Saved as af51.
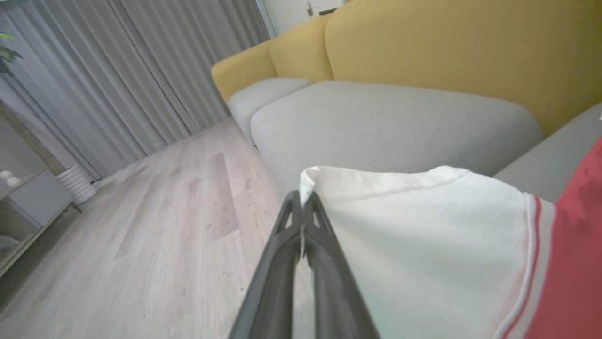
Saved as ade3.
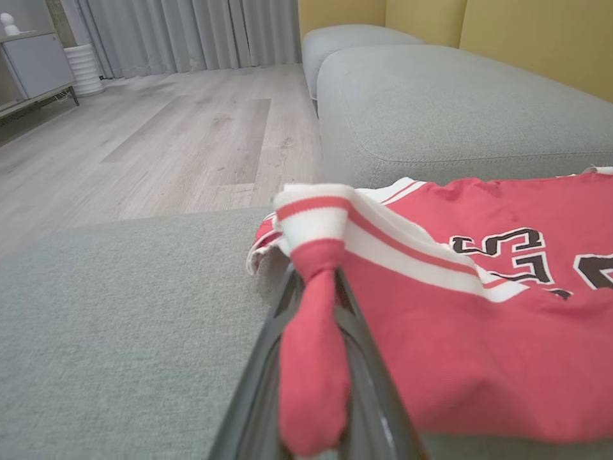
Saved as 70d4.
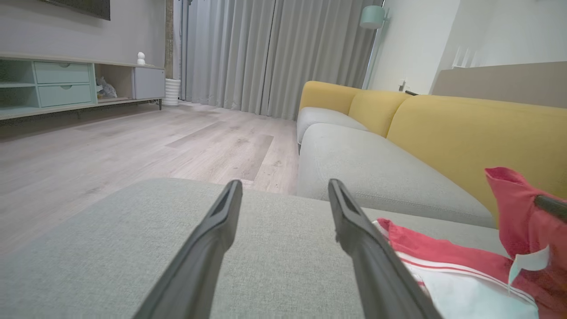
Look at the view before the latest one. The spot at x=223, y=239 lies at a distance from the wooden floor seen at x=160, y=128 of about 174 cm.
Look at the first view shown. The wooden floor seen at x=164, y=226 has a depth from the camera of 132 cm.
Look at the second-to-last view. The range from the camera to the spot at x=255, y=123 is 169 cm.
